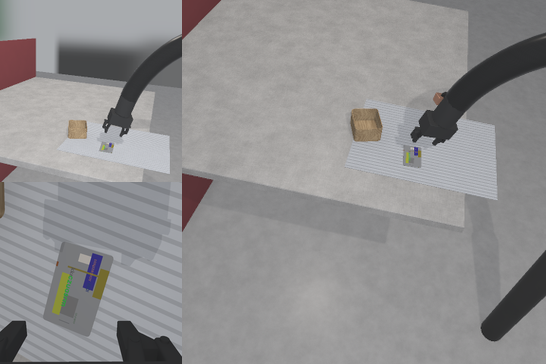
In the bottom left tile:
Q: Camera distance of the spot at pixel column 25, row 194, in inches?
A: 6.9 inches
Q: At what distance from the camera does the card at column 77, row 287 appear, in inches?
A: 6.8 inches
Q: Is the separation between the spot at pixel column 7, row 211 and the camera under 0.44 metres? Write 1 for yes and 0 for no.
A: 1
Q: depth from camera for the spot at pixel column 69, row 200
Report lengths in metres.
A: 0.165 metres
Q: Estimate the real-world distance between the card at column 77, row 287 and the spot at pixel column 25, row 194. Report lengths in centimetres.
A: 10.9 centimetres
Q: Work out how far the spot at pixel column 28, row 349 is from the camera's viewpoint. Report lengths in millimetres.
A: 195 millimetres
